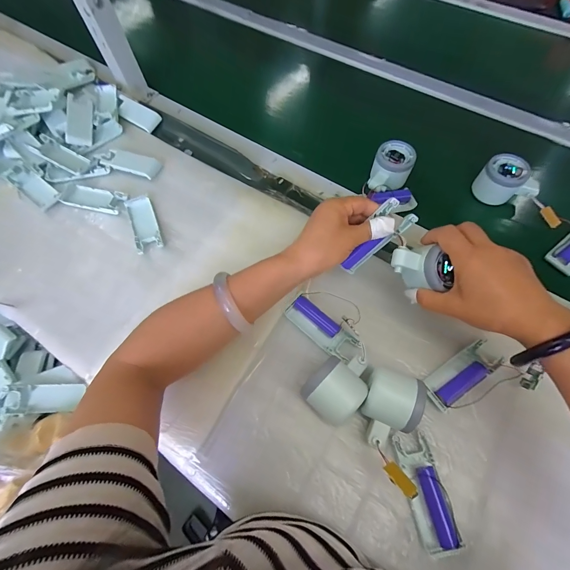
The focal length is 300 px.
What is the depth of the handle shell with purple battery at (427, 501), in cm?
30.4
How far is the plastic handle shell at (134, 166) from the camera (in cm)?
50.0
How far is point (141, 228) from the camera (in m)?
0.45
